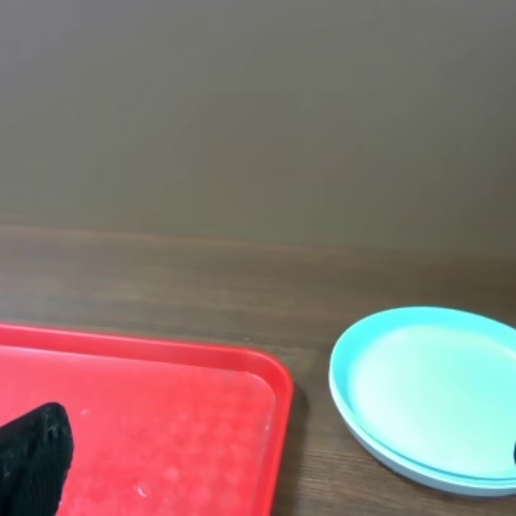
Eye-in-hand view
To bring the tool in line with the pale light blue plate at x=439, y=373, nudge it right.
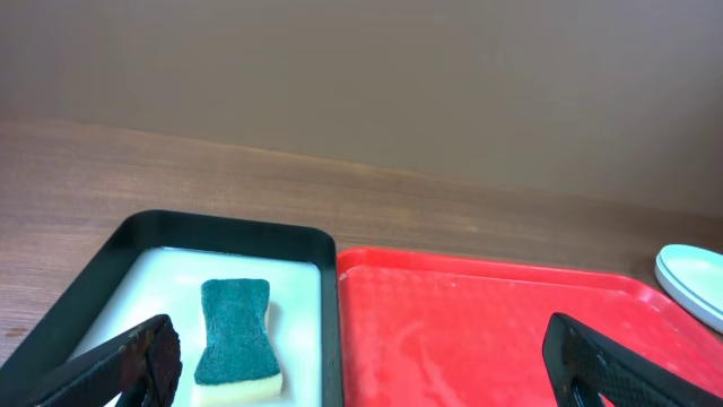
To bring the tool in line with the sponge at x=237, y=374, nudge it left.
